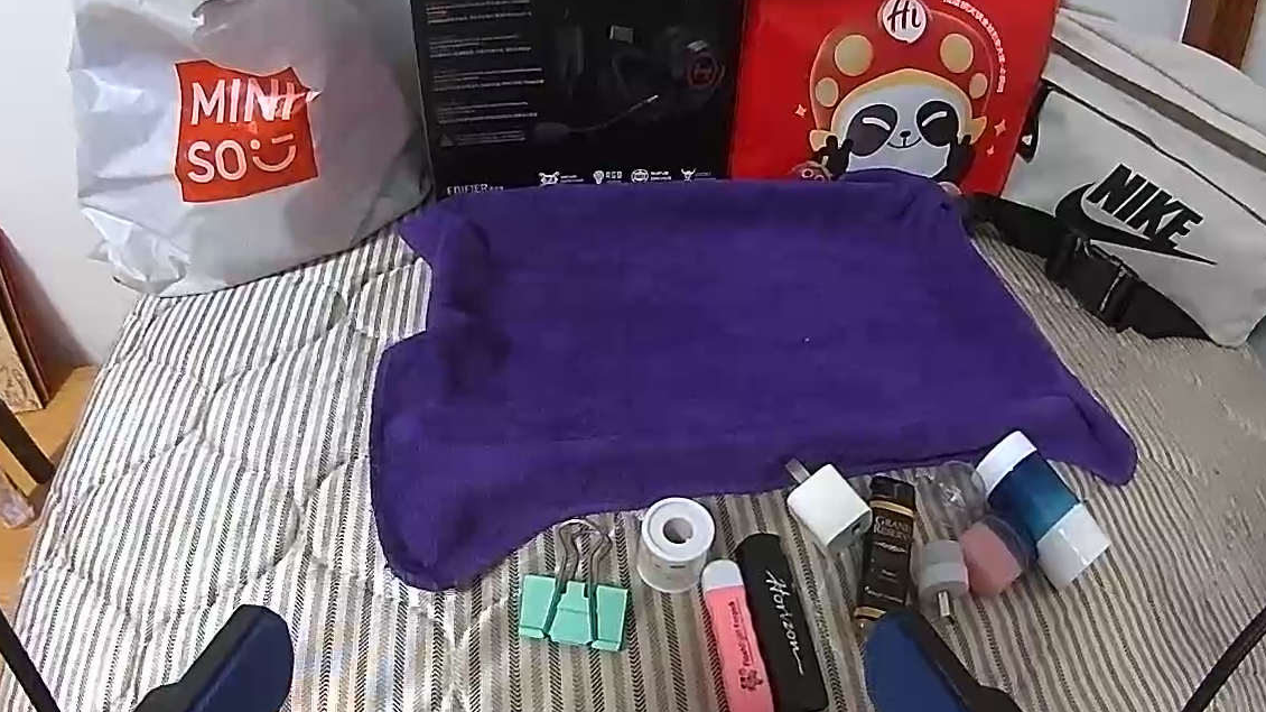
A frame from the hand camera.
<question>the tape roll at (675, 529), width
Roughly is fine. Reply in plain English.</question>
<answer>The tape roll at (675, 529): about 3 centimetres.</answer>
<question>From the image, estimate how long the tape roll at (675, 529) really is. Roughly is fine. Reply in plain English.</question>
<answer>Best guess, 4 centimetres.</answer>
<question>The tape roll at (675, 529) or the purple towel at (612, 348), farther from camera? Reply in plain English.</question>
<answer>the purple towel</answer>
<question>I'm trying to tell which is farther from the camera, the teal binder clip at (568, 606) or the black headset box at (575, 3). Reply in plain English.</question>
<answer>The black headset box is the farther one.</answer>
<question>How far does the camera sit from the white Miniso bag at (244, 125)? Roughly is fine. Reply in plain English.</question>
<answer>32 centimetres.</answer>
